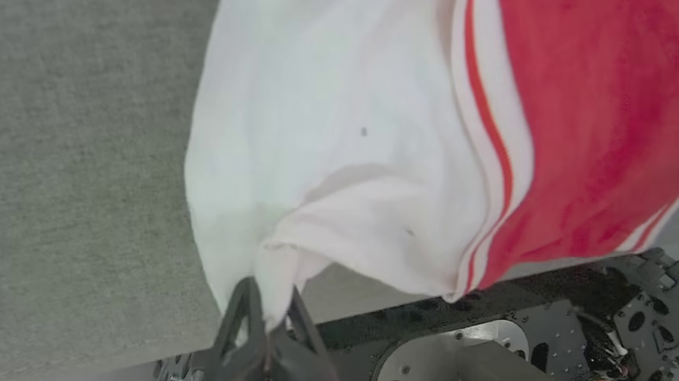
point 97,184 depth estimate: 123 mm
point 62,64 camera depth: 110 mm
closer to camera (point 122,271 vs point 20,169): Point 20,169
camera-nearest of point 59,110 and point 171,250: Point 59,110
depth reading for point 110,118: 118 mm
